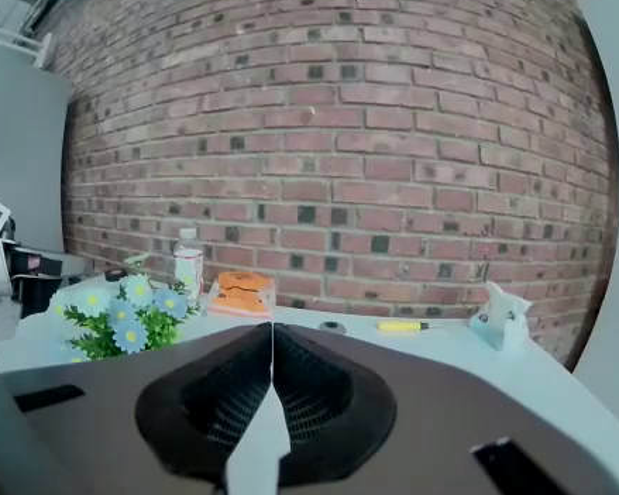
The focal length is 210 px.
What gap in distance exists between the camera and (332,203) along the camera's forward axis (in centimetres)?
49.4

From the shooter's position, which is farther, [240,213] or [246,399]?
[240,213]

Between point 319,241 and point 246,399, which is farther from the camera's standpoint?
point 319,241

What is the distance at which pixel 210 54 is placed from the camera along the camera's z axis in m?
0.42

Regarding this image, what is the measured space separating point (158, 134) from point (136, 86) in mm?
233

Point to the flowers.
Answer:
(126, 326)

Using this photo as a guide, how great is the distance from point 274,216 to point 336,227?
0.15m

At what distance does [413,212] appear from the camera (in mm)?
484

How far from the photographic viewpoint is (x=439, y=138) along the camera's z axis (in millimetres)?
440

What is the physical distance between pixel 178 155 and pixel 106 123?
1.306 feet

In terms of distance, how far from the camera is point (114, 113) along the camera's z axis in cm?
46.8

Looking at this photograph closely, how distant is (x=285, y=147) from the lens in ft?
1.55

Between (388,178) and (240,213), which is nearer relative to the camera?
(388,178)

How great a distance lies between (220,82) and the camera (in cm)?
43.8

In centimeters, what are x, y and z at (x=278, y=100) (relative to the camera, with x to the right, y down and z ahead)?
(-6.6, -35.7, 44.5)

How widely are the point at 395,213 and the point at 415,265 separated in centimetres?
13.7

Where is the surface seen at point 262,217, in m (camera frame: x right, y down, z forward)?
(-0.114, -0.073, 0.514)

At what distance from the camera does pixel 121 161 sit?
19.96 inches
